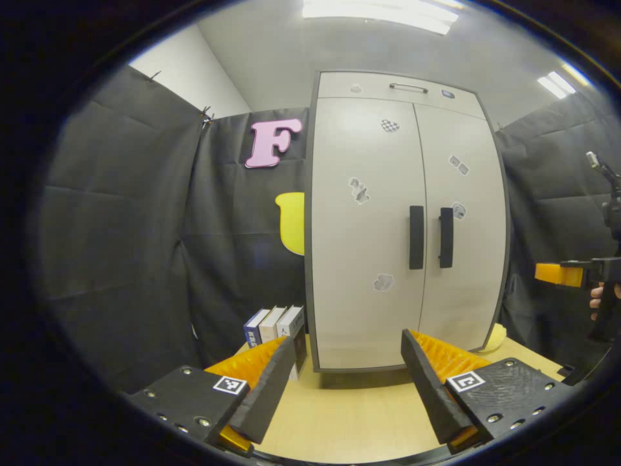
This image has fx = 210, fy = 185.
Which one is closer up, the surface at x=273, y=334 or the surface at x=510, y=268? the surface at x=273, y=334
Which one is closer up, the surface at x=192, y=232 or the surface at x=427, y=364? the surface at x=427, y=364
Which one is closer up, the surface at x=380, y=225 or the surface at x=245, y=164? the surface at x=380, y=225
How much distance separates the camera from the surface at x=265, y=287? 86.6 cm
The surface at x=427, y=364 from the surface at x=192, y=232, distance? 102.5 cm
